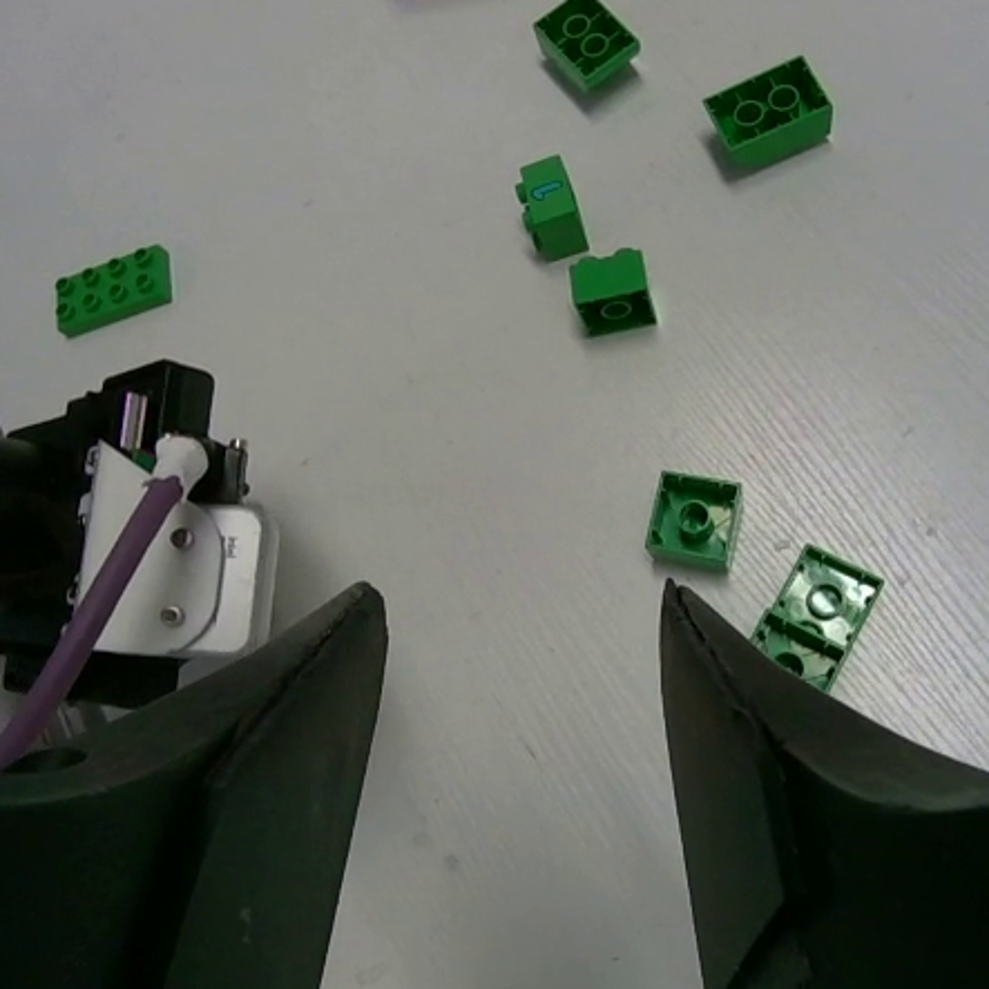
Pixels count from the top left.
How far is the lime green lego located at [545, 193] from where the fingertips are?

281 mm

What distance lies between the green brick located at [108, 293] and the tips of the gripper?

404 mm

